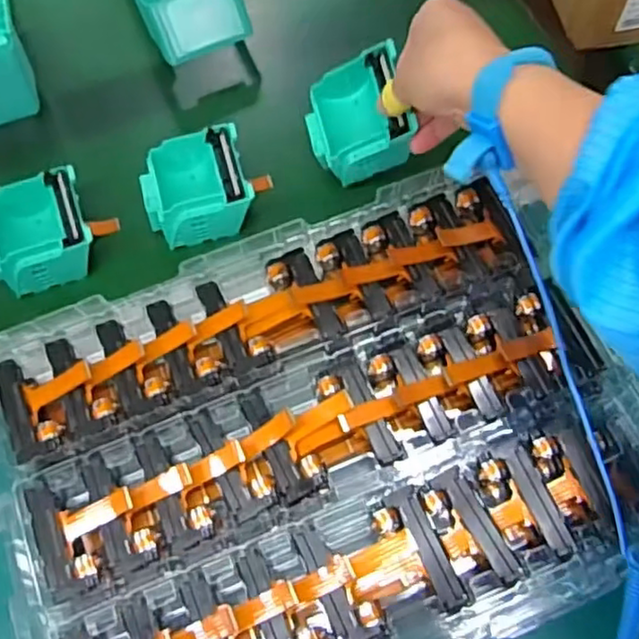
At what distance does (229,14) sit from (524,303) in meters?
0.365

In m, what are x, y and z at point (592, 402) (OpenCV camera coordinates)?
(0.169, 0.053, 0.388)

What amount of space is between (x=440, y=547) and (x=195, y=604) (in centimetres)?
13.5

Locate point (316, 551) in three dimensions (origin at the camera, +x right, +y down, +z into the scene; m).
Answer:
(-0.001, 0.129, 0.341)

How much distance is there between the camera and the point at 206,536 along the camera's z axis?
1.137 ft

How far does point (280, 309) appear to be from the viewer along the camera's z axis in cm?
40.5

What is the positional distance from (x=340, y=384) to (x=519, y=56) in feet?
0.660

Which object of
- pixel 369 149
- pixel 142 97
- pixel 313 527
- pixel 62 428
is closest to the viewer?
pixel 313 527

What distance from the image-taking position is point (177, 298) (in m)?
0.416

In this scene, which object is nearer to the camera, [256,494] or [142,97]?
[256,494]

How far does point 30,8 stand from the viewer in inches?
25.39

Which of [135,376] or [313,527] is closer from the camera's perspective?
[313,527]

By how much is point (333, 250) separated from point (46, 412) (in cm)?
20.9

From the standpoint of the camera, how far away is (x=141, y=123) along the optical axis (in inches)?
22.93

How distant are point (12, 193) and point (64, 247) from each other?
73 mm

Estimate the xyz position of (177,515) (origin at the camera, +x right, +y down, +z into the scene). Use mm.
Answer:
(-80, 111, 353)

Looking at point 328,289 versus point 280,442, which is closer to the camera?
point 280,442

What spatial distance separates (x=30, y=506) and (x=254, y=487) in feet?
0.417

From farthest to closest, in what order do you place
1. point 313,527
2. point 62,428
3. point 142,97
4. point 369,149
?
point 142,97
point 369,149
point 62,428
point 313,527

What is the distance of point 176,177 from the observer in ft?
1.732

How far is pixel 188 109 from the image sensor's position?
57.6 cm

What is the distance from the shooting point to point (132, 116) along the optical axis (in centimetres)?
59.6

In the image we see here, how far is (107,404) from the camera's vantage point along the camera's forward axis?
1.260 feet
